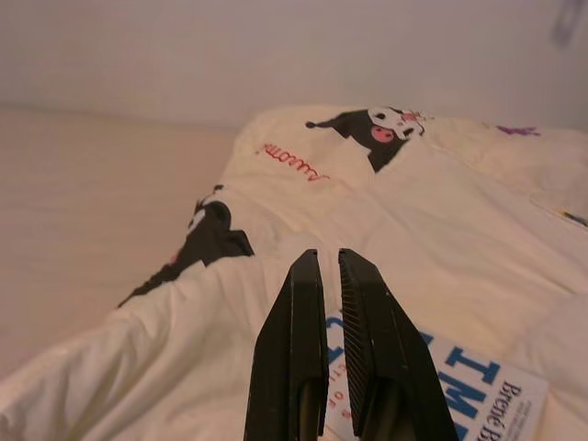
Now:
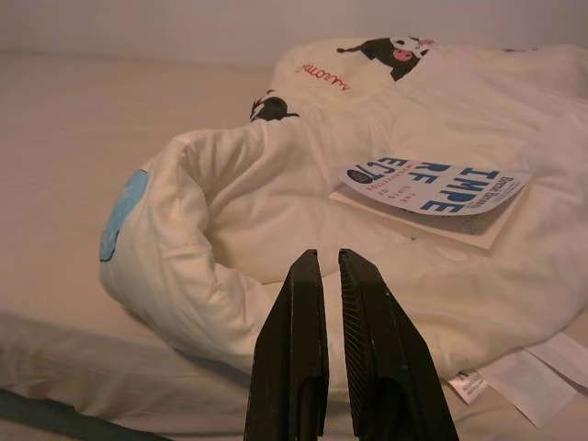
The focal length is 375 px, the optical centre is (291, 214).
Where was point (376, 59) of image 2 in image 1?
[351, 138]
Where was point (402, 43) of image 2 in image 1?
[383, 117]
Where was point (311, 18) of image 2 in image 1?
[281, 79]
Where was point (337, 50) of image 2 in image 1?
[306, 124]
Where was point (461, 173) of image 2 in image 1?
[447, 360]
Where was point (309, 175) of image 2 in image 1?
[238, 361]
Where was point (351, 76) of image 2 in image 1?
[321, 159]
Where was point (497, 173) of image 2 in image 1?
[497, 369]
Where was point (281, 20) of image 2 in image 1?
[247, 80]
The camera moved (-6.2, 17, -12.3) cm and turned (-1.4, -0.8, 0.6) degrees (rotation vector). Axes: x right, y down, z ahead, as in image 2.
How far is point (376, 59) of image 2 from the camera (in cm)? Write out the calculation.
In image 1: (351, 138)
Lens distortion: small
Without the rotation = (351, 138) rotated by (1.4, 0.8, -0.6) degrees = (356, 128)
Parallax in y = 128 - 59 = 69 px
Pixels from centre = 128 - 214 = -86 px
Depth = (focal length * move down - pixels from centre * move ahead) / parallax = (375 * 17 - (-86) * (-12.3)) / 69 = (6375 - 1057.8) / 69 = 5317.2 / 69 = 77.1 cm
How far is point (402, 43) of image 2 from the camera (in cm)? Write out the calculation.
In image 1: (383, 117)
Lens distortion: small
Without the rotation = (383, 117) rotated by (1.4, 0.8, -0.6) degrees = (388, 106)
Parallax in y = 106 - 43 = 63 px
Pixels from centre = 106 - 214 = -108 px
Depth = (focal length * move down - pixels from centre * move ahead) / parallax = (375 * 17 - (-108) * (-12.3)) / 63 = (6375 - 1328.4) / 63 = 5046.6 / 63 = 80.1 cm
